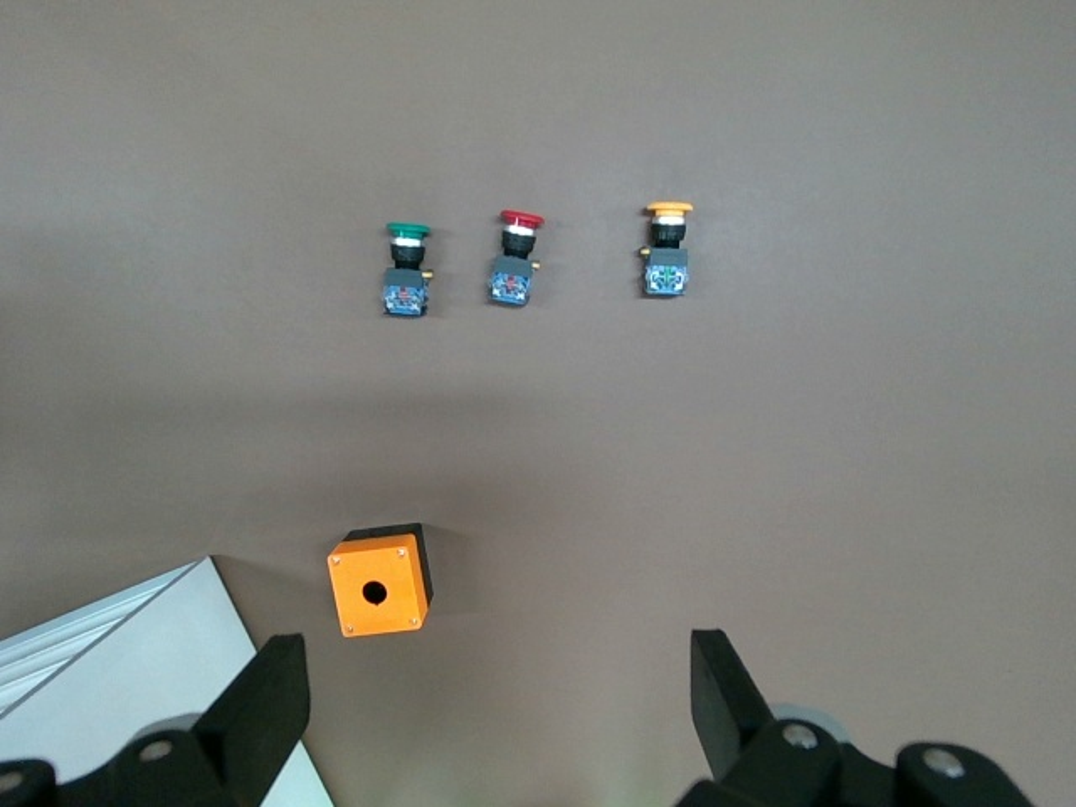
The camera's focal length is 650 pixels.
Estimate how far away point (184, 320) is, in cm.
59.6
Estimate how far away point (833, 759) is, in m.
0.10
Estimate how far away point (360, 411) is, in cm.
60.7
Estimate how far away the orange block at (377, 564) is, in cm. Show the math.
True span ≈ 9.5 cm
Edges: (373, 528), (387, 631)
Span in pixels = sqrt((387 - 373)^2 + (631 - 528)^2) = 104 px
Depth = focal length * true span / span in pixels = 650 * 9.5 / 104 = 59.4 cm
